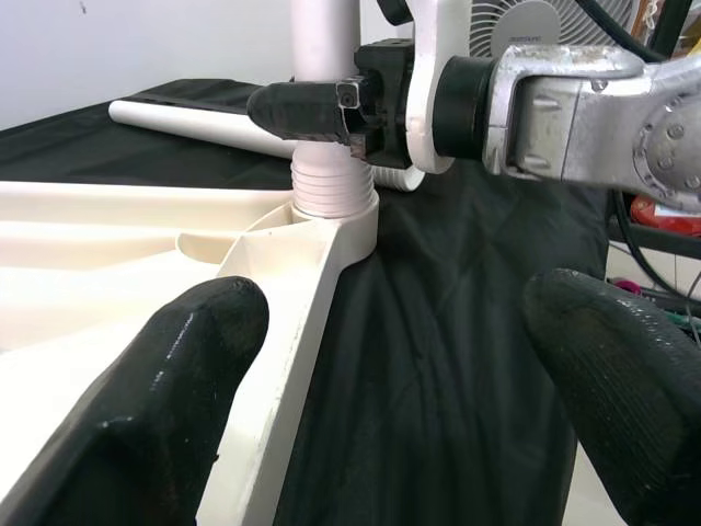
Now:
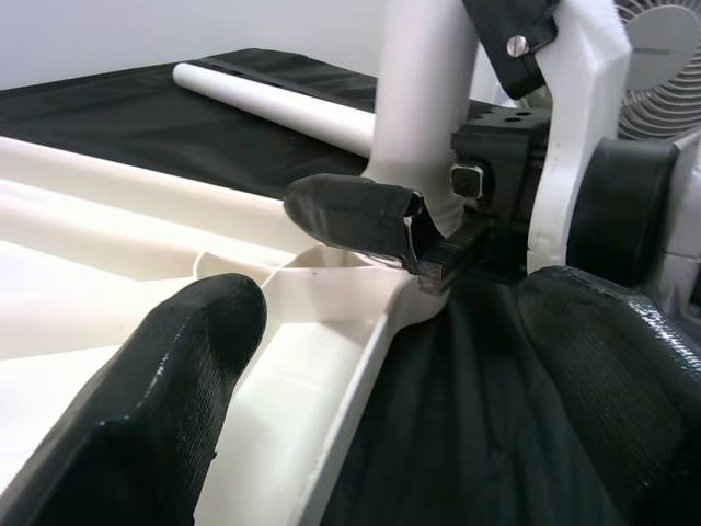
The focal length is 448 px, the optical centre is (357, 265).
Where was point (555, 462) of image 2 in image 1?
[461, 358]
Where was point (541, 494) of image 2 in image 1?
[451, 380]
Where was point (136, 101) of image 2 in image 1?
[77, 141]
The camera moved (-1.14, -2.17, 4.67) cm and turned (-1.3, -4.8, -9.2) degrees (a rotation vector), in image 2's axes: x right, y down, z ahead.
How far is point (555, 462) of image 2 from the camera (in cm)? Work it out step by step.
Same point in image 1: (461, 358)
Lens distortion: small
With the camera's turn undone = (461, 358) rotated by (1.3, 4.8, 9.2) degrees = (485, 368)
Parallax in y = 368 - 462 = -94 px
Pixels from centre = 368 - 265 = 103 px
Depth = (focal length × move down - pixels from centre × move ahead) / parallax = (448 × (-2.17) - 103 × 4.67) / (-94) = (-972.16 - 481.01) / (-94) = -1453.17 / (-94) = 15.5 cm
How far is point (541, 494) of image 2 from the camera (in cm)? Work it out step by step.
Same point in image 1: (451, 380)
Lens distortion: small
With the camera's turn undone = (451, 380) rotated by (1.3, 4.8, 9.2) degrees = (471, 388)
Parallax in y = 388 - 494 = -106 px
Pixels from centre = 388 - 265 = 123 px
Depth = (focal length × move down - pixels from centre × move ahead) / parallax = (448 × (-2.17) - 123 × 4.67) / (-106) = (-972.16 - 574.41) / (-106) = -1546.57 / (-106) = 14.6 cm
